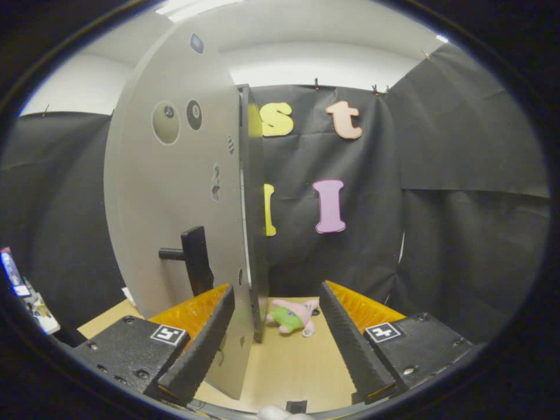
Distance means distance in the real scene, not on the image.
> For the log: distance between point <397, 247> and point <292, 185>?
68.2 cm
> Let me know the depth of point <388, 98>.
72.6 cm
> I'd like the distance from the camera to point <310, 144>.
89.6 cm
> What's the z-distance of point <374, 297> from the camera?
90.2 cm
> Work out how far point <292, 185> is from the camera's viewpoint.
92.7 cm
> In three-dimensional space, how far apart are point <336, 113> and point <388, 98>?
35.9 cm
